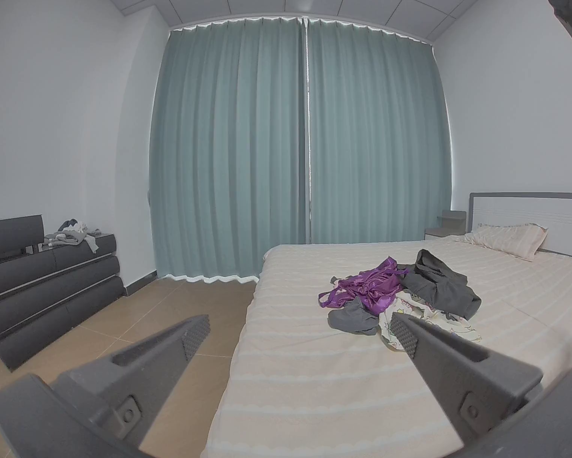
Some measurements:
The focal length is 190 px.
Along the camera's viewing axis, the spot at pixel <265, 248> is 1.9 metres out.
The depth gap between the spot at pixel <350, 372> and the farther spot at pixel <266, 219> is 1.5 metres.
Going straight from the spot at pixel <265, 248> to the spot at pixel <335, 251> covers 0.8 metres.
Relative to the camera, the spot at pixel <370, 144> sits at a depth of 1.7 metres.
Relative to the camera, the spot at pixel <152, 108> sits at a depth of 1.6 metres.
